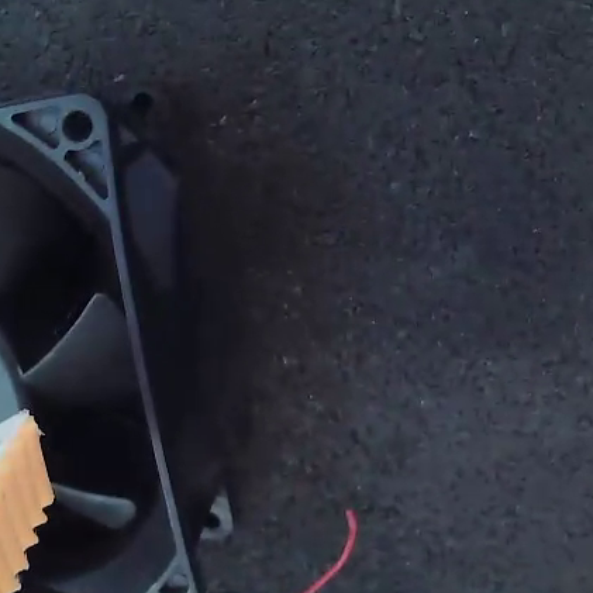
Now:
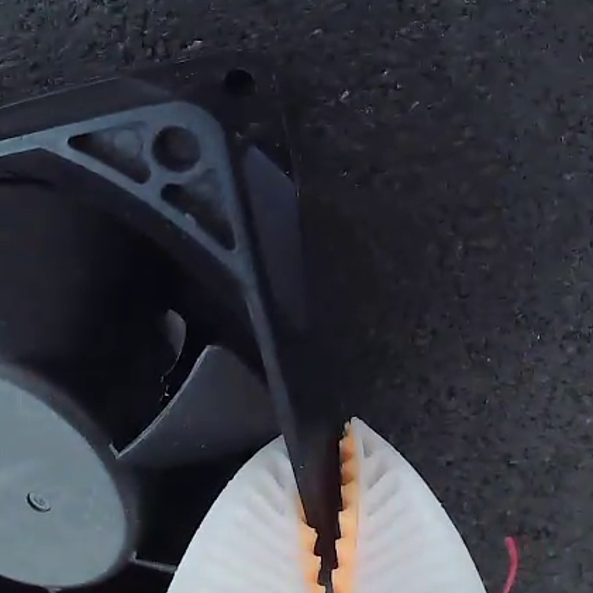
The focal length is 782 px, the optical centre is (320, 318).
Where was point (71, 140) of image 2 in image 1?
[13, 116]
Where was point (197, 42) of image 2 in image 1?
[122, 76]
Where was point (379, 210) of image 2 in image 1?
[244, 209]
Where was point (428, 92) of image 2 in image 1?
[284, 116]
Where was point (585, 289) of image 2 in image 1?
[411, 280]
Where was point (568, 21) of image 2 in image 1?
[395, 60]
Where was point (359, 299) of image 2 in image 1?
[228, 281]
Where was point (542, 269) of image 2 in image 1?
[374, 262]
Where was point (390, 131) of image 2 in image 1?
[254, 147]
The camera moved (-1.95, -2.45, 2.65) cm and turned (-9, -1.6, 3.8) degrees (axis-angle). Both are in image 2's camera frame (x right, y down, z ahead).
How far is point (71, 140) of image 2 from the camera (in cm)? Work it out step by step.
Same point in image 1: (13, 116)
Lens distortion: too large to triangulate
Depth ≈ 6.7 cm
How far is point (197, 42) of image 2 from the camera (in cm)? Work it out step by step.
Same point in image 1: (122, 76)
Lens distortion: too large to triangulate
Depth ≈ 9.5 cm
